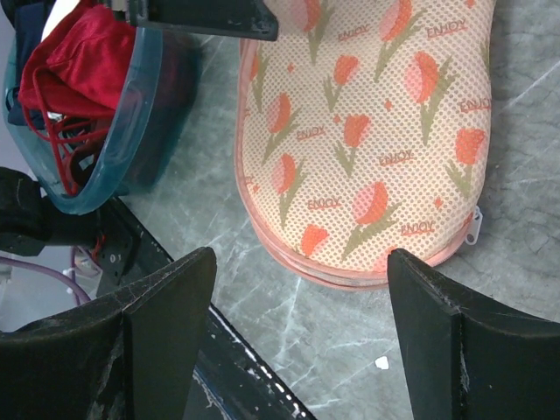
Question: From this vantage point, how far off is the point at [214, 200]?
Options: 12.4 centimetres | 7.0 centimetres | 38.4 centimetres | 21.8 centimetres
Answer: 38.4 centimetres

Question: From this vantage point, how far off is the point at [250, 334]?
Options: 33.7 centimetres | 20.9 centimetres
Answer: 33.7 centimetres

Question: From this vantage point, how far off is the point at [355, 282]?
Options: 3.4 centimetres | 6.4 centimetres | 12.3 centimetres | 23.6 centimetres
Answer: 23.6 centimetres

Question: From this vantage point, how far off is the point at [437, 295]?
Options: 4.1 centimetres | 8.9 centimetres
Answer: 8.9 centimetres

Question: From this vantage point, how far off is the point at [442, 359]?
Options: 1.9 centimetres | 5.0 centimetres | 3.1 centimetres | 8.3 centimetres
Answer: 8.3 centimetres

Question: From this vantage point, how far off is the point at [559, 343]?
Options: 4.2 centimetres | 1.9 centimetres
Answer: 4.2 centimetres

